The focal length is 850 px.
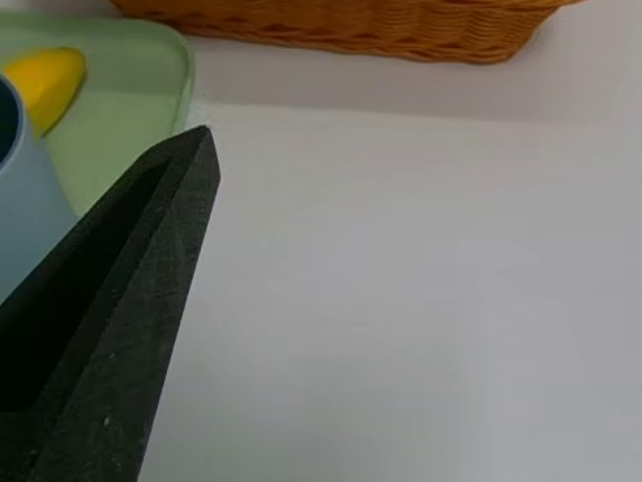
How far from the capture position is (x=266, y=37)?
472 millimetres

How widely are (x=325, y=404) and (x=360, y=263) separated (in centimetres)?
7.0

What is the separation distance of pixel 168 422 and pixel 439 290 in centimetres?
13.1

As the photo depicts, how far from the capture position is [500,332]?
38.7cm

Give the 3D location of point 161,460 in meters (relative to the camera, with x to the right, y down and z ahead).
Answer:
(-0.063, 0.089, 0.365)

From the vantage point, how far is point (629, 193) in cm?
42.2

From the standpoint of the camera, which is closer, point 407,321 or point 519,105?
point 407,321

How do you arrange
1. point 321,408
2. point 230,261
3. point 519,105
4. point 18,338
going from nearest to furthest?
1. point 18,338
2. point 321,408
3. point 230,261
4. point 519,105

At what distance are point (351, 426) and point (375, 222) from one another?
0.102 m

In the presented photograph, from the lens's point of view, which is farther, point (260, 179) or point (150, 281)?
point (260, 179)

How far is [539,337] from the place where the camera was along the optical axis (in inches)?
15.12

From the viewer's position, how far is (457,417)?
36.8 cm

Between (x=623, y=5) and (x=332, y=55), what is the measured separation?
183 millimetres

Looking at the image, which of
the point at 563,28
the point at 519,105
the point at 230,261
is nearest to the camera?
the point at 230,261

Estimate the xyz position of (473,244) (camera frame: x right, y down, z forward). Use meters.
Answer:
(0.075, 0.002, 0.410)

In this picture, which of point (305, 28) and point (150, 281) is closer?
point (150, 281)

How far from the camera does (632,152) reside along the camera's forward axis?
43.6cm

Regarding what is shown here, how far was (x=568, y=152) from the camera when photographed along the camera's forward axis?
1.434 feet

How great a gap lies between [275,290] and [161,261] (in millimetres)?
298

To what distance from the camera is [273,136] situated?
447mm

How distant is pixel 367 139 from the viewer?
44.5 cm

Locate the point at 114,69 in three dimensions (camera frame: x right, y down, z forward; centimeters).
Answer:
(-10.7, -9.1, 46.8)

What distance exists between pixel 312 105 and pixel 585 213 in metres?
0.155
